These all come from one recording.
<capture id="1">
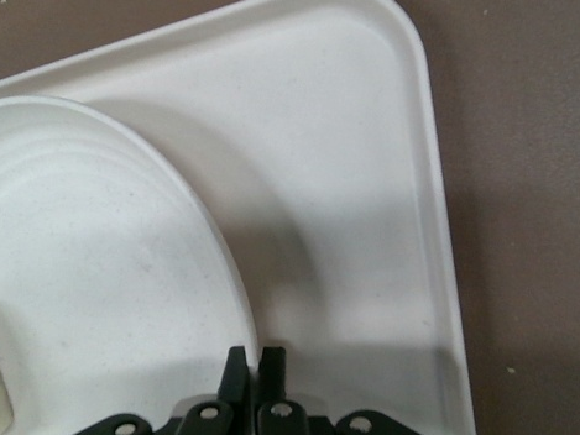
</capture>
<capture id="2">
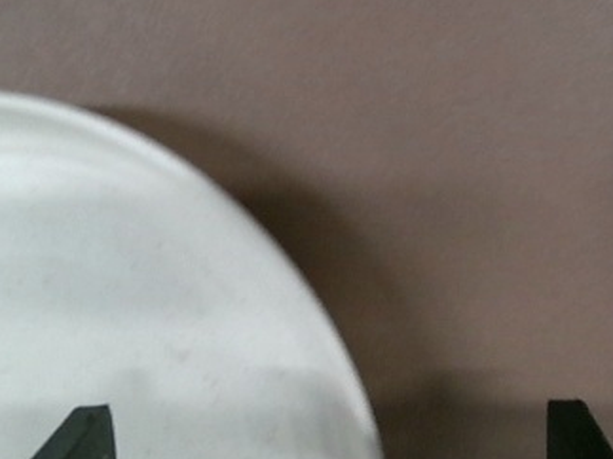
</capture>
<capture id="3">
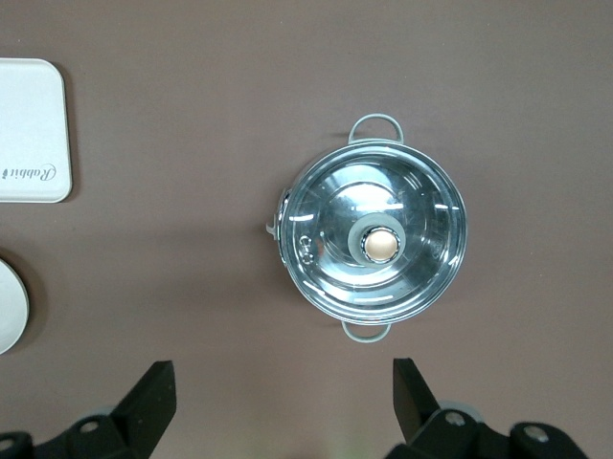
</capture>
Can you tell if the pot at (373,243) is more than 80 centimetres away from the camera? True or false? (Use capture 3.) False.
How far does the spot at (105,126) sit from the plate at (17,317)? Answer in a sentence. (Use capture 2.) Measured in 3D, the distance from the plate at (17,317) to the spot at (105,126) is 6.4 centimetres.
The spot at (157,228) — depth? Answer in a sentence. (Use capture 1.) The spot at (157,228) has a depth from the camera of 17.7 centimetres.
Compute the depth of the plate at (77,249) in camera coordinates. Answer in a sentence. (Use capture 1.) The distance from the camera to the plate at (77,249) is 19.2 centimetres.
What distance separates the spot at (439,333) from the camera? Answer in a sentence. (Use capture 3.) The image puts the spot at (439,333) at a depth of 63.7 centimetres.
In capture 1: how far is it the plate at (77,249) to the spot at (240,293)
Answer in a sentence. The distance separating the plate at (77,249) and the spot at (240,293) is roughly 7.9 centimetres.
